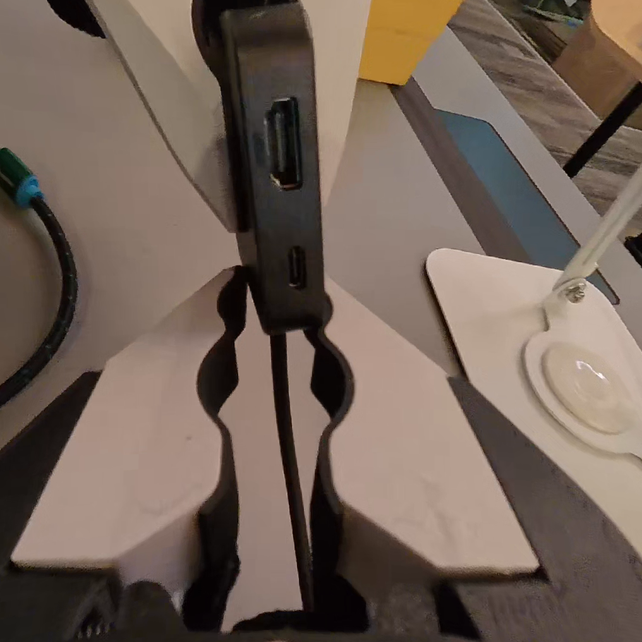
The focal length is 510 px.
The distance from the camera to point (476, 217) is 17.1 inches.
The camera is separated from point (524, 530) by 2.8 inches.
From where the picture was taken, point (478, 100) is about 23.8 inches away.
The z-distance from the camera to point (112, 426) is 3.1 inches.
